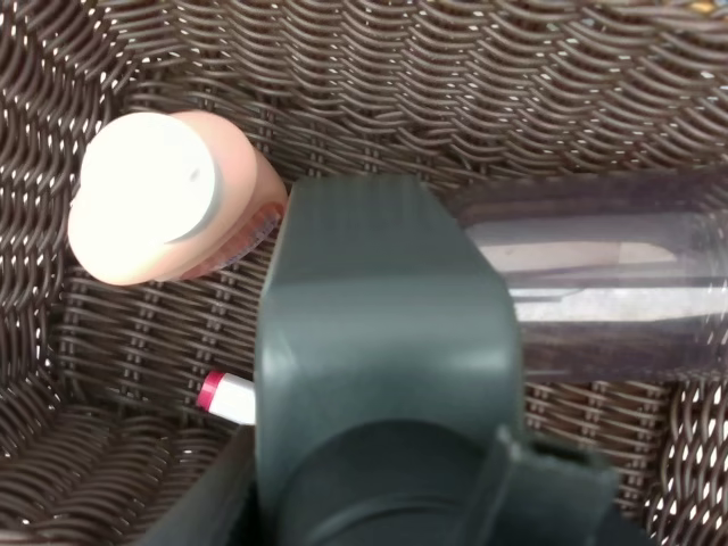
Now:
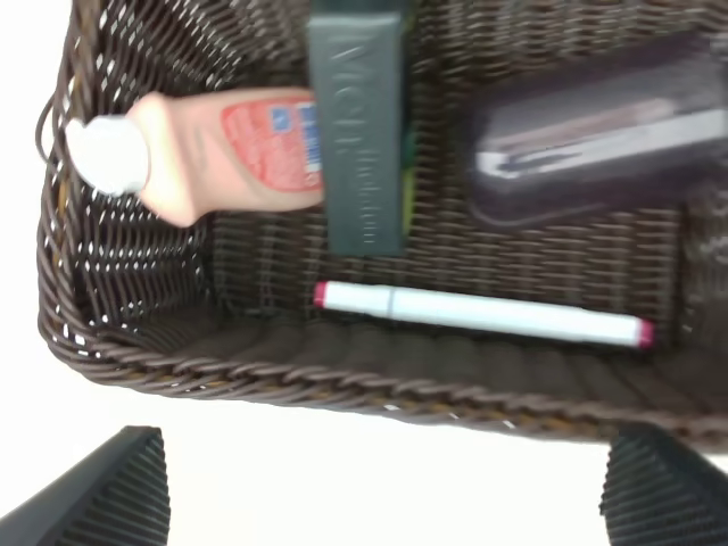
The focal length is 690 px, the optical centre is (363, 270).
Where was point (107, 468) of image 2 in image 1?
on the gripper
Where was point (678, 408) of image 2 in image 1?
out of view
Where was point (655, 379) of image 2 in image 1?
out of view
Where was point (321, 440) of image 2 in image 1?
out of view
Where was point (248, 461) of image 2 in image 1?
out of view
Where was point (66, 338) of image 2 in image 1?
out of view
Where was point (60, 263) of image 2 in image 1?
out of view
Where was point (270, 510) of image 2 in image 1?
out of view
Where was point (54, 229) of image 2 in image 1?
out of view
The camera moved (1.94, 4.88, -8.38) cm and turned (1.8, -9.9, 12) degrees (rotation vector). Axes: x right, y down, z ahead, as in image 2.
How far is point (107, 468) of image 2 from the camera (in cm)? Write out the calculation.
In image 1: it moves with the camera, so can't triangulate
Estimated depth ≈ 9.6 cm
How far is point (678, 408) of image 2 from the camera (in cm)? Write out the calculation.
In image 1: out of view, so can't triangulate
Estimated depth ≈ 24.5 cm
